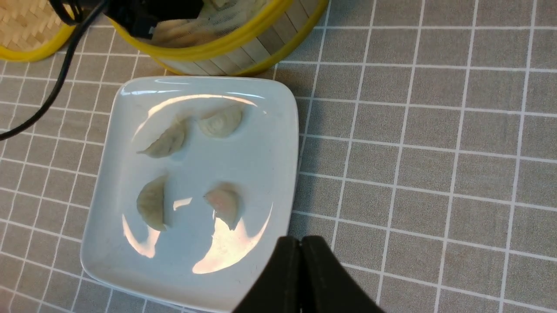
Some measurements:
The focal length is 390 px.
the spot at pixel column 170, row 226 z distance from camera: 43.3 centimetres.
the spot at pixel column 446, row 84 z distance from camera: 37.0 centimetres.
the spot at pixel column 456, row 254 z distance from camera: 34.0 centimetres.
